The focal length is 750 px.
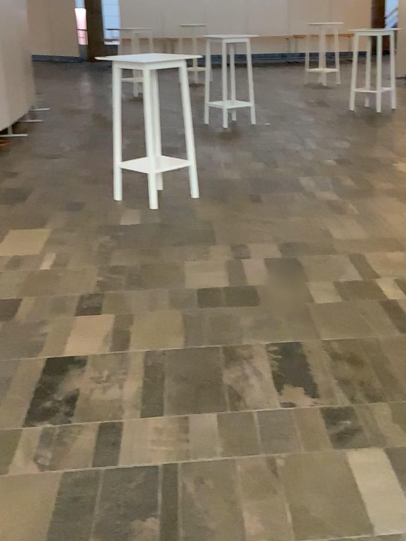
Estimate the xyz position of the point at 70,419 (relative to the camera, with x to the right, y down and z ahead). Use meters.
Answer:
(-0.52, 0.58, 3.06)

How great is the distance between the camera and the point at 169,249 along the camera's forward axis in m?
4.97

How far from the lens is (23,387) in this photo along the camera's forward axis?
3.32 meters

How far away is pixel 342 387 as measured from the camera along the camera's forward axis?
10.5 feet

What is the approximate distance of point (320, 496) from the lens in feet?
8.33

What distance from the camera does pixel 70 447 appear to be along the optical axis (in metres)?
2.87

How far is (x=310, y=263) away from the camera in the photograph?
4636 mm

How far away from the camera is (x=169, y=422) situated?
3012mm

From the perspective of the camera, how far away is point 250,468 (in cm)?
270

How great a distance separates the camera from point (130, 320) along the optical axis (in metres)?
3.97
